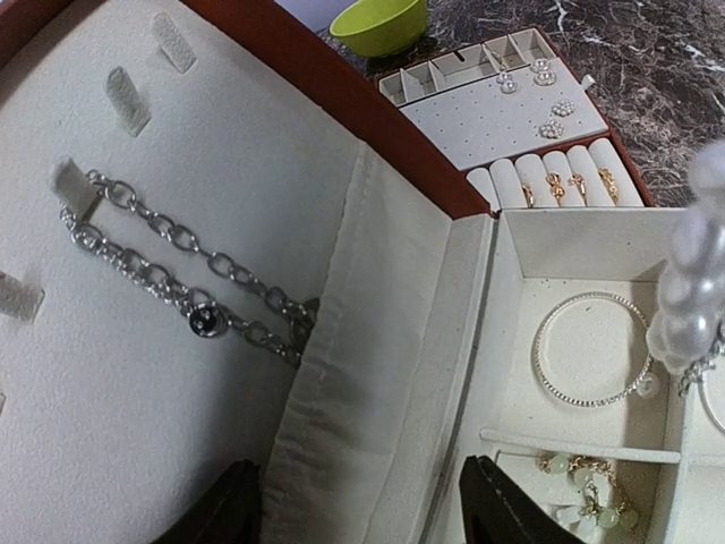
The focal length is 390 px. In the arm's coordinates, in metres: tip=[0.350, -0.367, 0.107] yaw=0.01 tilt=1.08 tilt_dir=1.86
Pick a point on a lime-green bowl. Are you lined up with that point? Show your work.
Lime-green bowl: at (374, 27)
Going straight down, the gripper lands at: (397, 482)
Error right in the image ≈ 0.004 m
Error up in the image ≈ 0.375 m
Image right, in the arm's axes = (cos(yaw), sin(yaw)) = (cos(0.01), sin(0.01)) = (1.000, 0.010)
Image up, in the arm's axes = (-sin(yaw), cos(yaw)) = (-0.010, 1.000)
Move = error right × image right + error up × image up = 0.004 × (1.000, 0.010) + 0.375 × (-0.010, 1.000) = (0.000, 0.375) m
New position = tip + move = (0.350, -0.367) + (0.000, 0.375) = (0.350, 0.008) m
Distance to move = √(0.000² + 0.375²) = 0.375 m
Lined up (within 0.02 m)? 0.375 ≥ 0.02, so no
